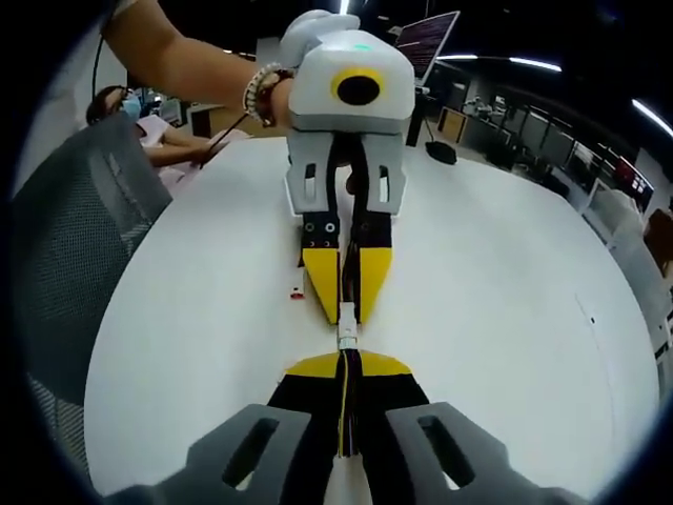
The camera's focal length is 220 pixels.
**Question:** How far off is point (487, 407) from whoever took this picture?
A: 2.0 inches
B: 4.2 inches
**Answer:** B

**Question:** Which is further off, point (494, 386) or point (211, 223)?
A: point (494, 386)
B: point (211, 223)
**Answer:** B

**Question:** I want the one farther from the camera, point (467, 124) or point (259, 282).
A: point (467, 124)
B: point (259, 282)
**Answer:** A

